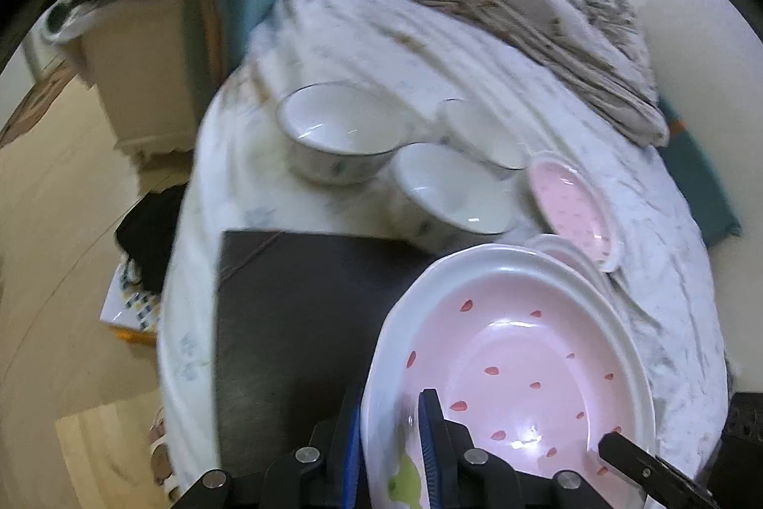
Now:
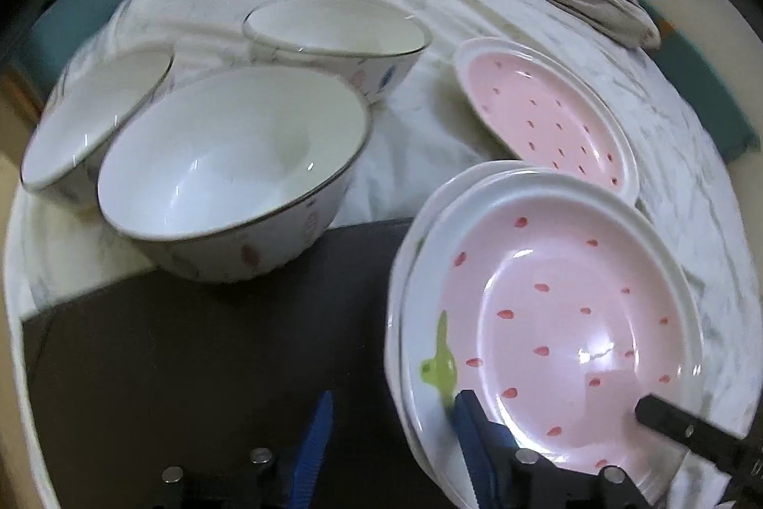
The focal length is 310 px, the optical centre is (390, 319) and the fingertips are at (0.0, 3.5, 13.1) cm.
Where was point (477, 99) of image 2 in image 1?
[538, 195]
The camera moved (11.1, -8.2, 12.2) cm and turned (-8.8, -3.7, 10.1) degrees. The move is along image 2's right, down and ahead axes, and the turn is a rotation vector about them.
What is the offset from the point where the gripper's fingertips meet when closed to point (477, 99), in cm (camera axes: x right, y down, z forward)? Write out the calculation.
In image 1: (538, 195)
Lens distortion: too large to triangulate
Depth: about 17.0 cm
Right of the camera: about 6.0 cm
Down from the camera: about -15.4 cm
Offset = (right, down, depth) - fingertips = (6.0, -15.4, 17.0) - (0.0, 3.5, 13.1) = (6.0, -18.9, 3.9) cm
If I closed now, would that point be between the fingertips? no
